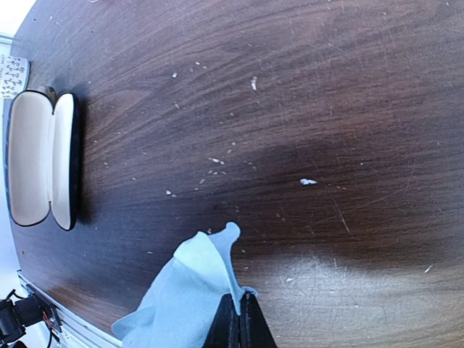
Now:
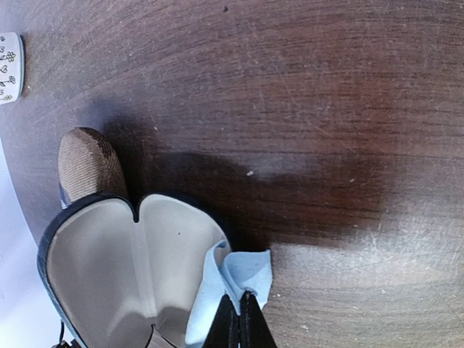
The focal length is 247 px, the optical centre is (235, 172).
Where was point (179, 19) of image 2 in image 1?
[82, 39]
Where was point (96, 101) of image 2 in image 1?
[55, 80]
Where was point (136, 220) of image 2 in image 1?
[53, 114]
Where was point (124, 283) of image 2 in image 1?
[40, 151]
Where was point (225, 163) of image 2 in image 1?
[84, 82]
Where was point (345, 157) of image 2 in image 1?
[110, 62]
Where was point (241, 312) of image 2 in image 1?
on the gripper
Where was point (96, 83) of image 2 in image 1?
[57, 72]
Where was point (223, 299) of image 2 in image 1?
on the gripper
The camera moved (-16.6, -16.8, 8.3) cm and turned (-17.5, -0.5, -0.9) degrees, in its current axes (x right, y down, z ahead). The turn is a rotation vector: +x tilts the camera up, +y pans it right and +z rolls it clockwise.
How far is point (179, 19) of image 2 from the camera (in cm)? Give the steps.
Match in image 1: (82, 39)
Lens distortion: too large to triangulate
Depth ≈ 9.6 cm
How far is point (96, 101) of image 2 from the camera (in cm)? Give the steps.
Match in image 1: (55, 80)
Lens distortion: too large to triangulate
Depth ≈ 13.9 cm
